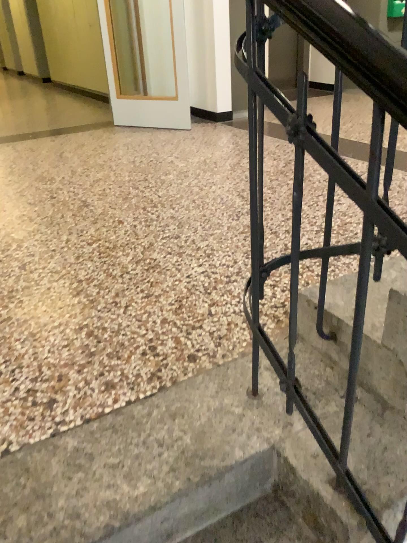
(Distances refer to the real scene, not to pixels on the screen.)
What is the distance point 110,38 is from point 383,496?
455 cm

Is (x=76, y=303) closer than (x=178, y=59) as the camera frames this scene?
Yes

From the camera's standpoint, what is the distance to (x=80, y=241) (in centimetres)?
215

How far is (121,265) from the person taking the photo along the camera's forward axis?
190 centimetres

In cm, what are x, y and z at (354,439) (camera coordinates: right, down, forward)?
(35, 40, 103)

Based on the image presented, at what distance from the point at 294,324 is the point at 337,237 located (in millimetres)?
648

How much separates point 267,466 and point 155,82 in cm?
434

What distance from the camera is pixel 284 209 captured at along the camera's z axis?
7.85 ft

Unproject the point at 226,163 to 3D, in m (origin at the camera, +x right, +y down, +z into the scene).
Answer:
(0.17, -0.73, 3.23)

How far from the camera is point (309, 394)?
1.16 metres

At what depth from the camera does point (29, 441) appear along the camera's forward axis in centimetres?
109

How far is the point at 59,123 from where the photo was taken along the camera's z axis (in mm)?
4871

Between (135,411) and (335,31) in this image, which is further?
(135,411)

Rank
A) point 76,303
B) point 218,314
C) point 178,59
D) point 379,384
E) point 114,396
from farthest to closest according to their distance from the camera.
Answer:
point 178,59
point 76,303
point 218,314
point 114,396
point 379,384

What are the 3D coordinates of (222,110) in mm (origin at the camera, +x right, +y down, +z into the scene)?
(199, -1547, 4512)

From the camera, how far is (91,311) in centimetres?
160

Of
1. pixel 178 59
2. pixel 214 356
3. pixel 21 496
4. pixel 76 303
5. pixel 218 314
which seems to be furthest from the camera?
pixel 178 59

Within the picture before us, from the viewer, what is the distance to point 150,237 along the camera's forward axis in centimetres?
214

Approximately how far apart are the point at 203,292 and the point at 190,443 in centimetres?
69

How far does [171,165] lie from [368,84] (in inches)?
110

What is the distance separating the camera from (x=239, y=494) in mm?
1058

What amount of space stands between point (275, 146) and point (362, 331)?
2839 mm

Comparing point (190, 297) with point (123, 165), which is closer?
point (190, 297)
